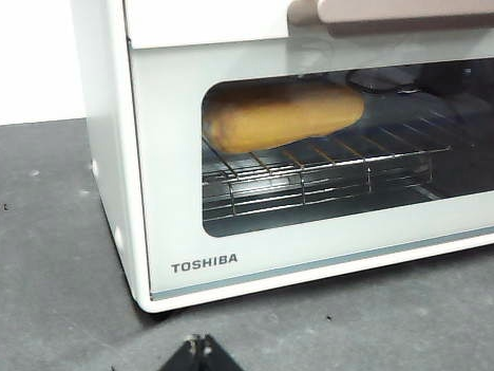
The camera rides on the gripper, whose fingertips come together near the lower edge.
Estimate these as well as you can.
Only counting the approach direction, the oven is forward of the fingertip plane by 19.7 centimeters.
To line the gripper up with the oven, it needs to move 10.0 centimeters to the right.
